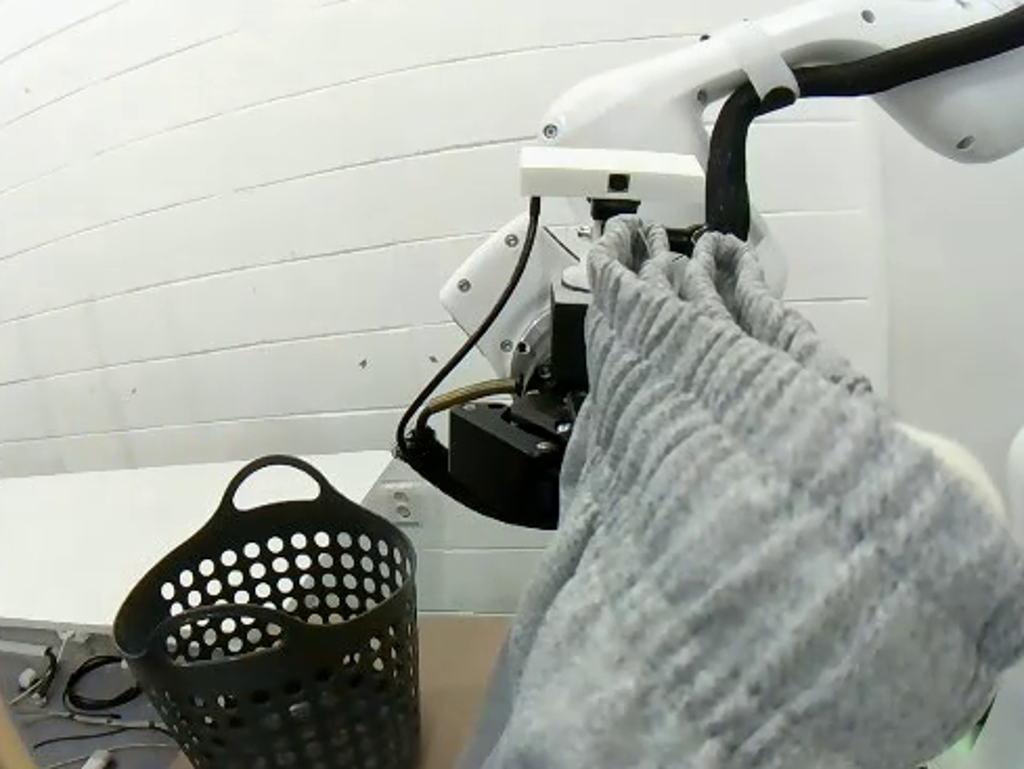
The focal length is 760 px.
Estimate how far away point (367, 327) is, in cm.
174.6
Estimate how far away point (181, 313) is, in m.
1.839
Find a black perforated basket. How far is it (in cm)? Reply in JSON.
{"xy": [298, 702], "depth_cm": 48.9}
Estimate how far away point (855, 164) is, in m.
1.375
